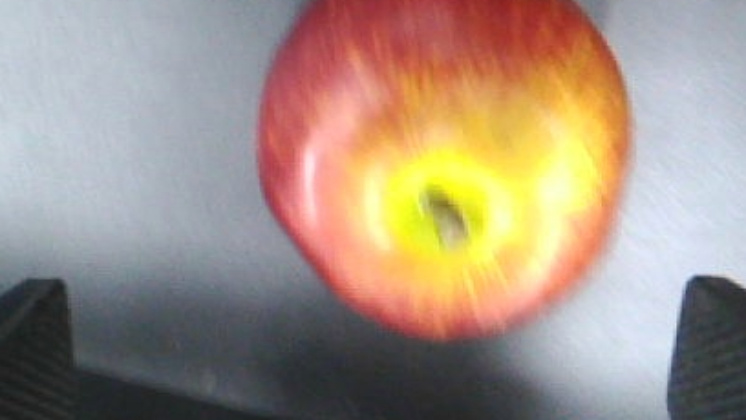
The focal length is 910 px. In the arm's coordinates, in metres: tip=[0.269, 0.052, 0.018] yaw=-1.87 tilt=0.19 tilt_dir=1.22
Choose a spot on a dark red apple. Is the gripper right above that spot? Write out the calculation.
Dark red apple: pixel (447, 139)
Spot straight below the gripper: (423, 234)
Offset right in the picture ≈ 0.003 m
Offset up in the picture ≈ 0.017 m
Picture right, in the arm's axes = (cos(yaw), sin(yaw)) = (cos(-1.87), sin(-1.87)) = (-0.295, -0.956)
Picture up, in the arm's axes = (-sin(yaw), cos(yaw)) = (0.956, -0.295)
Move = offset right × picture right + offset up × picture up = 0.003 × (-0.295, -0.956) + 0.017 × (0.956, -0.295) = (0.015, -0.008) m
Target = tip + move = (0.269, 0.052) + (0.015, -0.008) = (0.284, 0.044) m
Length of the move = √(0.015² + (-0.008)²) = 0.017 m
Lined up (within 0.02 m)? 0.017 < 0.02, so yes
